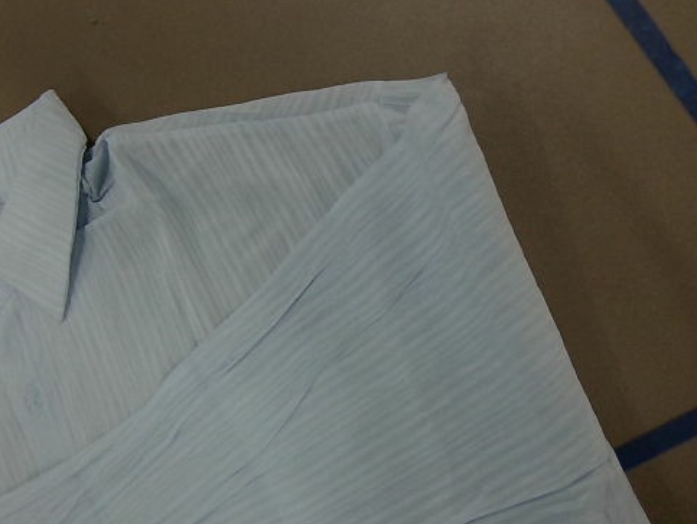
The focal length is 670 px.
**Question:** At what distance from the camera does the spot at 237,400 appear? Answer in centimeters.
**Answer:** Approximately 32.7 cm.

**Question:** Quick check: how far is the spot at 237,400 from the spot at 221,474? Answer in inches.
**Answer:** Around 1.5 in, point to point.

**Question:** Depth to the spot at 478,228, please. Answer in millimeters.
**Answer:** It's 292 mm away.

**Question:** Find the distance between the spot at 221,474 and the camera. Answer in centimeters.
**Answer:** Approximately 32.8 cm.

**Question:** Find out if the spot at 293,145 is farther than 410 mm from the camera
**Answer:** No.

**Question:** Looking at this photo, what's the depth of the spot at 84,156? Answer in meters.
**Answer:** It's about 0.356 m away.

